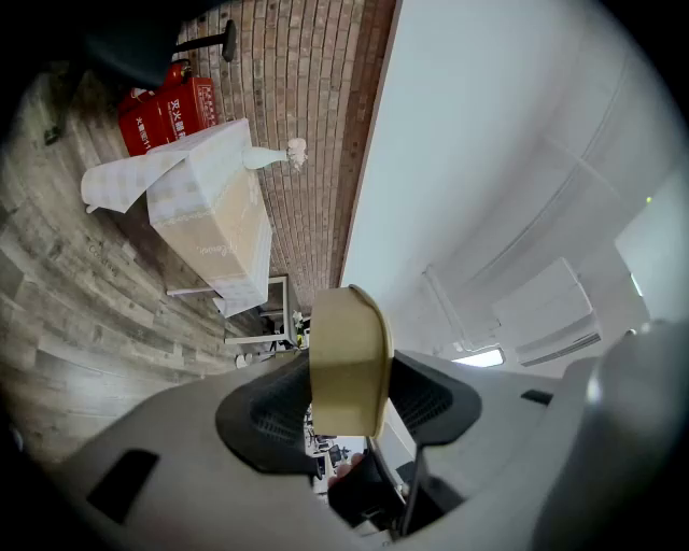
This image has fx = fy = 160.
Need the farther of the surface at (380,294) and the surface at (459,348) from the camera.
the surface at (380,294)
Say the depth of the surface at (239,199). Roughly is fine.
59 centimetres
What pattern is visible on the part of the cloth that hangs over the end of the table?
The hanging part of the cloth has a pale checked pattern.
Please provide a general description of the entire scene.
The photograph shows an indoor room through a wide-angle lens turned on its side, with a gripper holding a pale yellow-beige object in the foreground. A cloth-covered table bearing a pale vase stands near a brick wall, with a red box beside it on a wood-look floor. The upper wall and ceiling are white, and an air-conditioning unit is visible overhead.
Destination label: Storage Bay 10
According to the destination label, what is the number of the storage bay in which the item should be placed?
The item should be placed in storage bay 10.
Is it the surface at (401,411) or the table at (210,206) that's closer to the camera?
the surface at (401,411)
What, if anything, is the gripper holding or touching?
The gripper is holding a pale yellow-beige object with a raised rim between its dark jaws.
